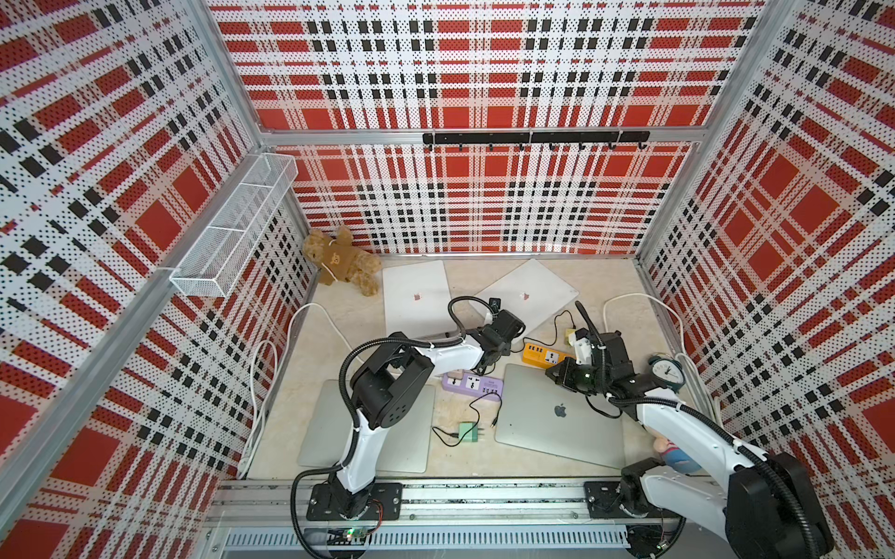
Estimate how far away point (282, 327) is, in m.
1.046
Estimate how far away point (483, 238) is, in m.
1.264
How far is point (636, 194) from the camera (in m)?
1.091
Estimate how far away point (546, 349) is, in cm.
97.5
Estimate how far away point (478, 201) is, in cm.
111.9
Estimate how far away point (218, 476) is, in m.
0.771
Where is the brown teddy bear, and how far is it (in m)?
(337, 257), 1.117 m
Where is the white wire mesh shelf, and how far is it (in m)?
(221, 251), 0.722 m
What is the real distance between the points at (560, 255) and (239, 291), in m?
1.046
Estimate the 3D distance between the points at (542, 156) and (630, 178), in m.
0.290
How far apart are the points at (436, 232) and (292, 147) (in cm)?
49.9
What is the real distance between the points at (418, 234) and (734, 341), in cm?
98.0
